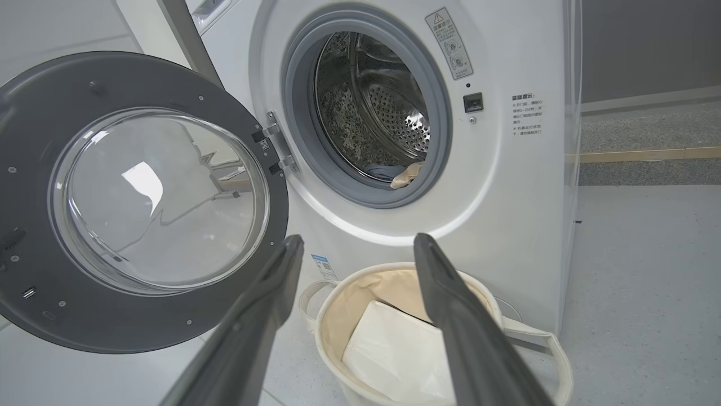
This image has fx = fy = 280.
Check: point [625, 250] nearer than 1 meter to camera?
yes
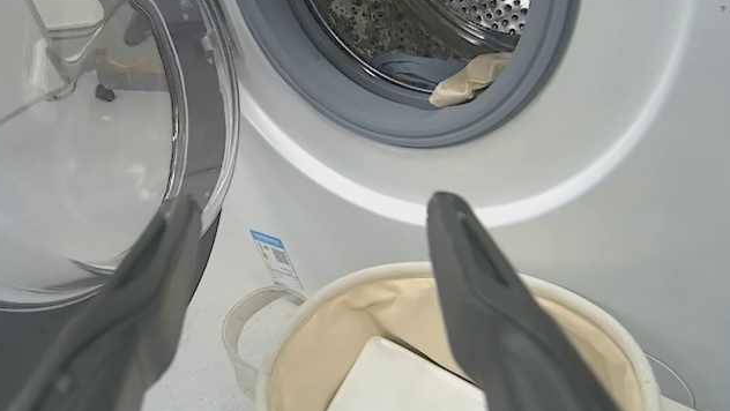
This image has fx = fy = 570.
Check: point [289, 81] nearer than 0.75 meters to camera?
yes
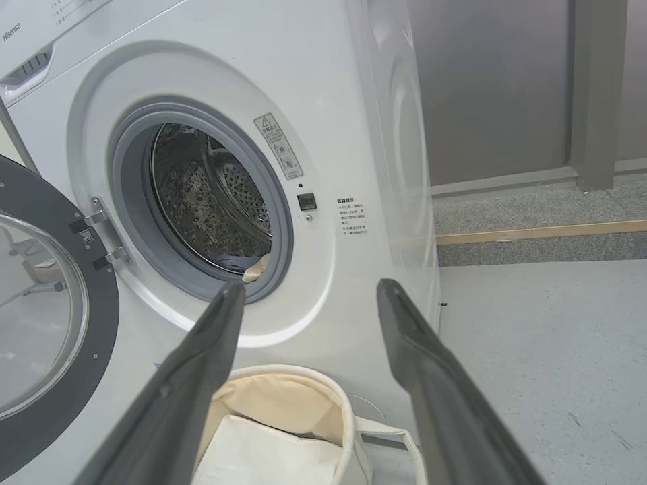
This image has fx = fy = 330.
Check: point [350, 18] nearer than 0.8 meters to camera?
yes
